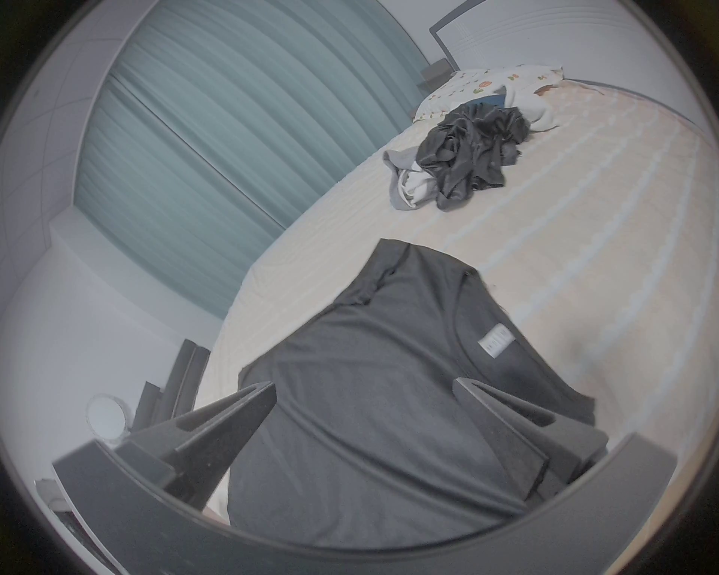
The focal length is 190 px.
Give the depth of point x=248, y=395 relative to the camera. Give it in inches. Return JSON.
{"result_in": 2.8}
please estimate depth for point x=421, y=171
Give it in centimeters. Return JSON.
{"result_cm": 33.8}
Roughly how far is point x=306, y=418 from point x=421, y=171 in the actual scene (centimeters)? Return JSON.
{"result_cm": 48.3}
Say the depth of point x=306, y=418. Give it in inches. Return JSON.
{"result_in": 10.2}
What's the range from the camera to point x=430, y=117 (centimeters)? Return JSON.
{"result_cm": 74.1}
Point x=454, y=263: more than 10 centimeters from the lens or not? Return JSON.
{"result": true}
